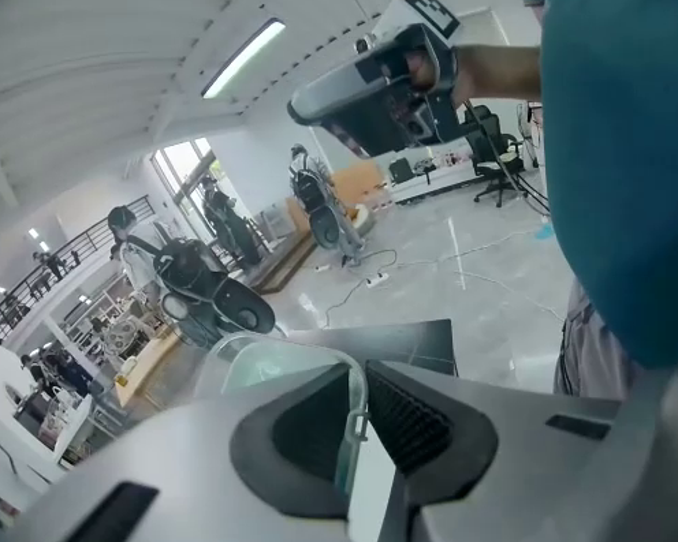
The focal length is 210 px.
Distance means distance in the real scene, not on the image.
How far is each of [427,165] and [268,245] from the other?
351.8 centimetres

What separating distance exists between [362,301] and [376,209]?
1.982 meters

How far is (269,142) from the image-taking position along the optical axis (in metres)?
3.454

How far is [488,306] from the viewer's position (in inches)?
44.48

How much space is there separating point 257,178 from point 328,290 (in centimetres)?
320.6

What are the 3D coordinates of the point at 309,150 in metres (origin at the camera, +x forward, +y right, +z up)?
(3.357, -0.556, 2.184)

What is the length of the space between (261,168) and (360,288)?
343.6 centimetres

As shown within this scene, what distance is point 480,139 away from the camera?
1.891 metres

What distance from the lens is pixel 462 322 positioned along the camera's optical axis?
1.157 m

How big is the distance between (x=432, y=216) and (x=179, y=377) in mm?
3888

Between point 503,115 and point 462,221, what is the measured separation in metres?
2.010

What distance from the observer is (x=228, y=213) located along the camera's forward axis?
319.0 centimetres

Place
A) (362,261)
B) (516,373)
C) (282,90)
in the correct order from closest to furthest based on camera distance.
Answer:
(516,373) → (362,261) → (282,90)

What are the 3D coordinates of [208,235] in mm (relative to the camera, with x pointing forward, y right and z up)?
(5899, -4175, 1089)

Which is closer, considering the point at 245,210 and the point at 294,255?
the point at 294,255

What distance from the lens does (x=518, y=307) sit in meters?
0.990

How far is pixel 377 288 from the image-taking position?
1.890 meters

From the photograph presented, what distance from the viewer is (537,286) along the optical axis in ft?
3.273

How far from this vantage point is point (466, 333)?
108.3 cm

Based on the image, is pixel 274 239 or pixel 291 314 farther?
pixel 274 239

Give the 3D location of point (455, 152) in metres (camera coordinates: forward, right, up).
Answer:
(2.576, 1.796, 1.833)

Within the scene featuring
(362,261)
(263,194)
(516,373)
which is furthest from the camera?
(263,194)
